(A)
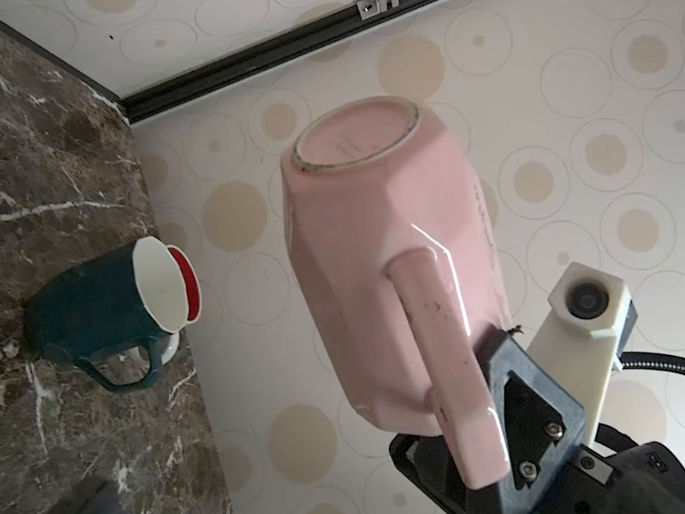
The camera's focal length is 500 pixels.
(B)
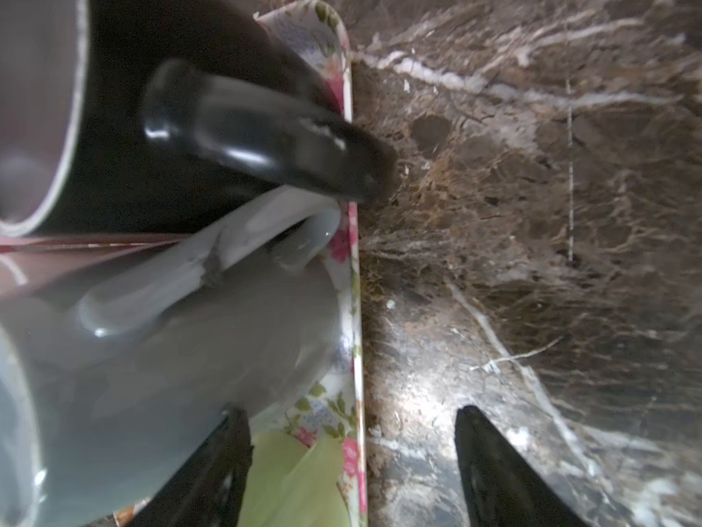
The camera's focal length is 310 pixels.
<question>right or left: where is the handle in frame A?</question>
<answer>right</answer>
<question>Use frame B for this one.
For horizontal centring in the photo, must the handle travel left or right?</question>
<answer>right</answer>
